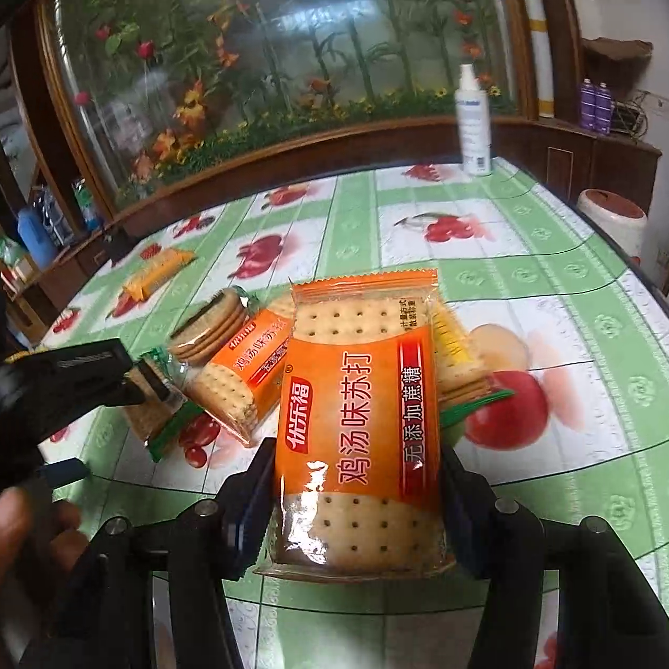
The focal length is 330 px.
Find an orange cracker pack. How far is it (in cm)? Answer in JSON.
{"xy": [358, 512], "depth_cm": 9.4}
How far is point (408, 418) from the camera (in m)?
0.105
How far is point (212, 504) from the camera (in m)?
0.075
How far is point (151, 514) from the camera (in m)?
0.160
